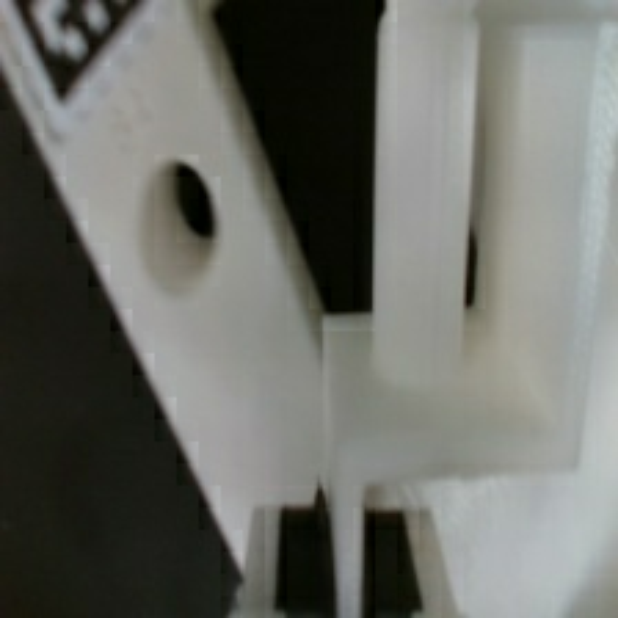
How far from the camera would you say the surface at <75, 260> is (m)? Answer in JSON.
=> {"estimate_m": 0.115}
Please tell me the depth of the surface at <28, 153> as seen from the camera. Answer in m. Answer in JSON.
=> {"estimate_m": 0.110}
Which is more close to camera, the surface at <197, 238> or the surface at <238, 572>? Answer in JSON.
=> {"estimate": "surface at <197, 238>"}
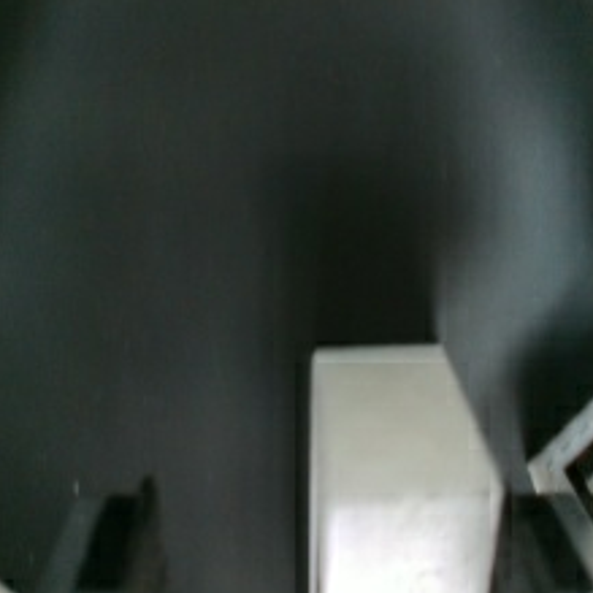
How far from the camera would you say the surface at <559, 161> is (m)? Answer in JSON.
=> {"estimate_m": 0.093}
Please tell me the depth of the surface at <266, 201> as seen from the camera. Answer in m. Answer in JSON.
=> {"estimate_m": 0.091}
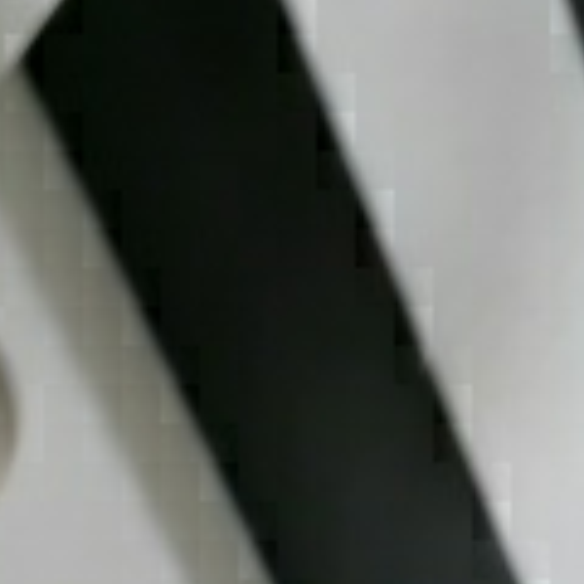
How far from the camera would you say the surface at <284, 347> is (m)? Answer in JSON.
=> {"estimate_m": 0.140}
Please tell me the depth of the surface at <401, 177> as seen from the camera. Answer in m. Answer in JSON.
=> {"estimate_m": 0.110}
